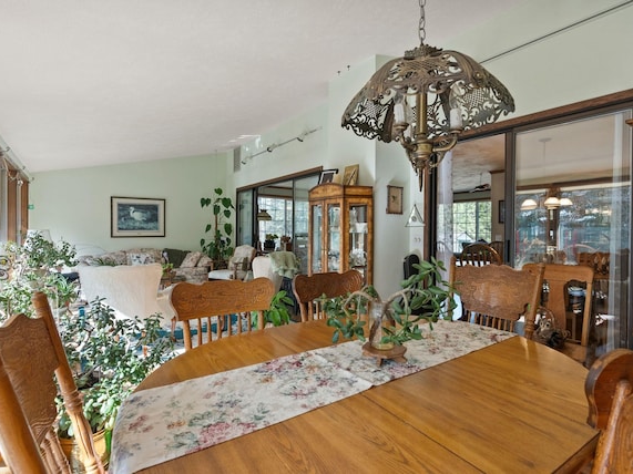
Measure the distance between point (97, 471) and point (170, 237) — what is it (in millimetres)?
7435

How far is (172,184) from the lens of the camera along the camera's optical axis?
7.89 m

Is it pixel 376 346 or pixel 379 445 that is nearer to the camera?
pixel 379 445

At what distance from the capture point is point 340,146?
4.26 metres

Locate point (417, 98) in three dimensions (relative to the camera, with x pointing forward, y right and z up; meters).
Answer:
(1.52, 0.44, 0.61)

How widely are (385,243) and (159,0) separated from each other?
292 centimetres

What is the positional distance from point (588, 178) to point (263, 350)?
279 cm

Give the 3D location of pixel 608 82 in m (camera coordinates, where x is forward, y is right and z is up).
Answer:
(2.42, 2.02, 1.07)

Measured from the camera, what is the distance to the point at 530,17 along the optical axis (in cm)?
284

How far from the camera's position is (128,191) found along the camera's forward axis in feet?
24.2

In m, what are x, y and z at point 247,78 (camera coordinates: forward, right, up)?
(3.82, -0.76, 1.75)

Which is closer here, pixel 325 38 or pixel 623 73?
pixel 623 73

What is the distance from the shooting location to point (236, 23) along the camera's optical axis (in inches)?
106

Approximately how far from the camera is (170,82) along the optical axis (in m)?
3.59

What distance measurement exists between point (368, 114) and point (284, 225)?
4445mm

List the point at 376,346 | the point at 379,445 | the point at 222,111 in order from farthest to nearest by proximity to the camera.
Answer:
the point at 222,111 → the point at 376,346 → the point at 379,445

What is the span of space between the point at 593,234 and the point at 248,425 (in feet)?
9.56

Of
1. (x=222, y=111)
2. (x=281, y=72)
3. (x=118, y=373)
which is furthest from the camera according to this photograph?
(x=222, y=111)

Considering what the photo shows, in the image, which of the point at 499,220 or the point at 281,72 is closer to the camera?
the point at 281,72

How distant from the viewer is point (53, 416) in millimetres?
811

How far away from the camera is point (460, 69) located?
1.30m

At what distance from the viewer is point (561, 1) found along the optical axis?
265cm

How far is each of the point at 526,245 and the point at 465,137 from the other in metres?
1.16
